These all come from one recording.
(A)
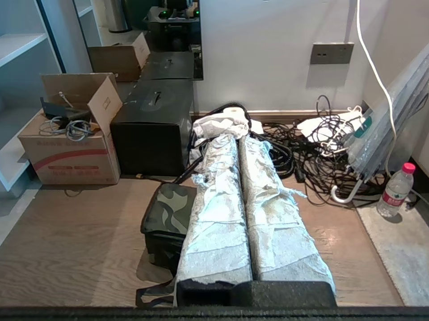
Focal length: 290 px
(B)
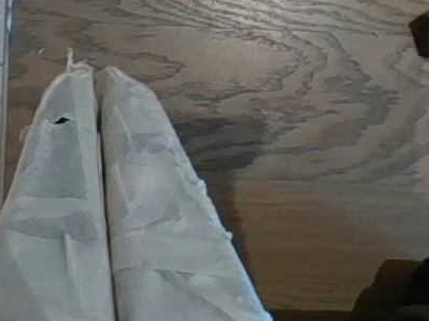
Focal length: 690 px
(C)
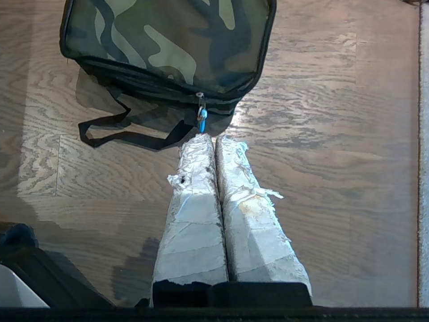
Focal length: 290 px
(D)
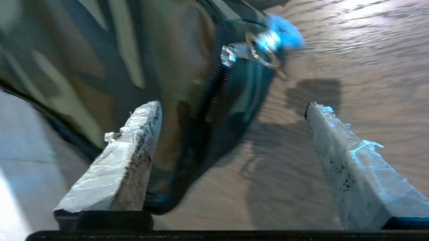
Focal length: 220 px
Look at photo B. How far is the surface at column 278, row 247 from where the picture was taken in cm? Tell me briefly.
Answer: It's about 63.2 cm away.
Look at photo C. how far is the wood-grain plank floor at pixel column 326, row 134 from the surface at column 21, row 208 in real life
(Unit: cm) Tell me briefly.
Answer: The distance is about 64.8 cm.
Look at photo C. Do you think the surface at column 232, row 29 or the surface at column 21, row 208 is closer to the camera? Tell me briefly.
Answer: Should be the surface at column 232, row 29.
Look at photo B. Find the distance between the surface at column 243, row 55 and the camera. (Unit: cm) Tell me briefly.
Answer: 60.9 cm, roughly.
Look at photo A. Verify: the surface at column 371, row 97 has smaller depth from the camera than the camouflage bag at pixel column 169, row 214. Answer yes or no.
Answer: no
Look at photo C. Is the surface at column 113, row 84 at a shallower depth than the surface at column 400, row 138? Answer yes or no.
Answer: yes
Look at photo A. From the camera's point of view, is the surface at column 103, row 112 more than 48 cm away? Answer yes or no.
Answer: yes
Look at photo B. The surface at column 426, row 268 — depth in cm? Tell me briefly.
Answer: It's roughly 62.6 cm from the lens.
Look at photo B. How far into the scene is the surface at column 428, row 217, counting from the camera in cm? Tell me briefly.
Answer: Looks like 66.0 cm.
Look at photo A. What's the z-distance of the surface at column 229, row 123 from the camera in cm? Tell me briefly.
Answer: 123.7 cm, roughly.
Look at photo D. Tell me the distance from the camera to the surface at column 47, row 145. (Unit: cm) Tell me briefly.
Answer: About 61.8 cm from the camera.
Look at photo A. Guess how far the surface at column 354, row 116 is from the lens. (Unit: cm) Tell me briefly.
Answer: Roughly 133.4 cm from the viewpoint.
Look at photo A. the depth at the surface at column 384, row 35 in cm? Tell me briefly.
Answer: Its depth is about 115.4 cm.
